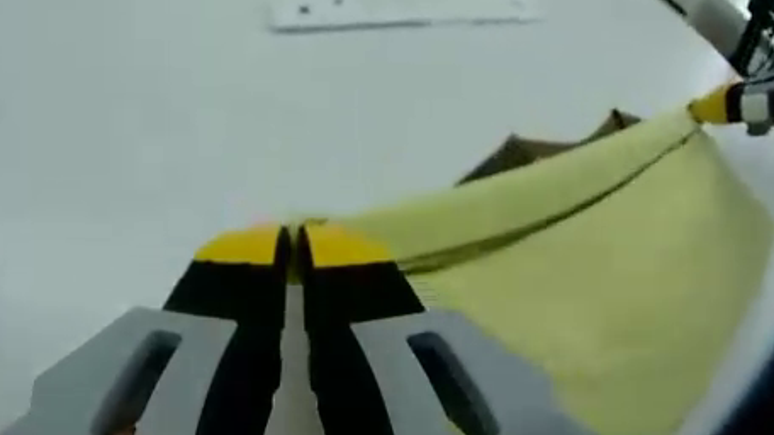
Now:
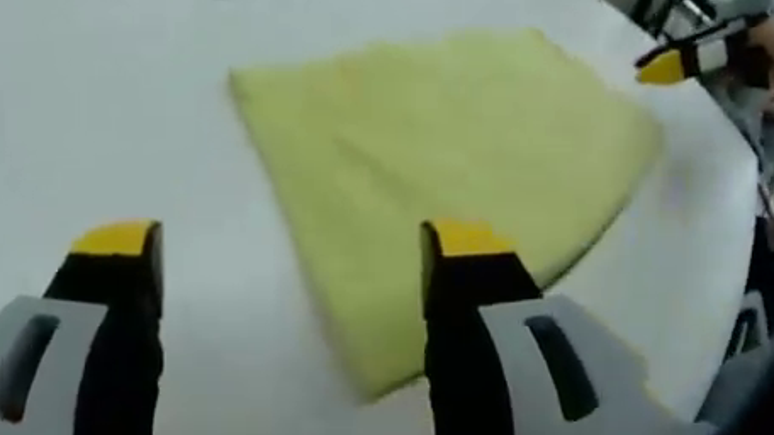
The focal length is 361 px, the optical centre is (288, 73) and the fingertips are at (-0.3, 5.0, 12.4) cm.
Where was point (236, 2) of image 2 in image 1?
[304, 44]
